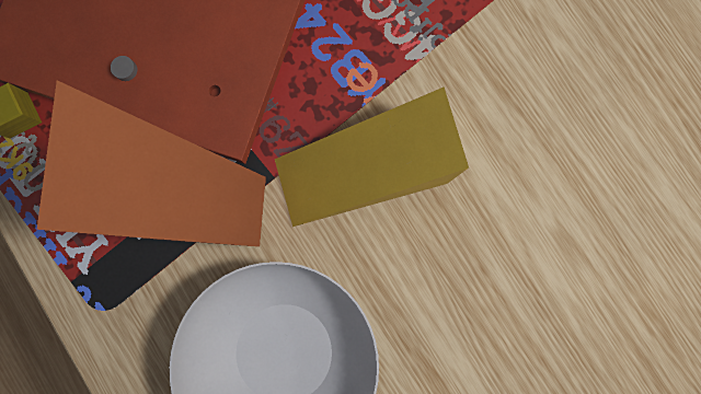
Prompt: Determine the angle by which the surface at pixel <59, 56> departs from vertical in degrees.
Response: 90

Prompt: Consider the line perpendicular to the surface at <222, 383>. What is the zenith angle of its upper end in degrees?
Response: 44

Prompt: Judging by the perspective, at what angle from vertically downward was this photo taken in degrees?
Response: 6

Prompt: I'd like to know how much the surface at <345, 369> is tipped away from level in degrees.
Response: 44

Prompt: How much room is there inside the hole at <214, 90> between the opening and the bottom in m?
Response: 0.006

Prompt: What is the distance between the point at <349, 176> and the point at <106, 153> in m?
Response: 0.168

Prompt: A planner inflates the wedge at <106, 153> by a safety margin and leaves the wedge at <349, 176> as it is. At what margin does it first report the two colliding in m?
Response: 0.009

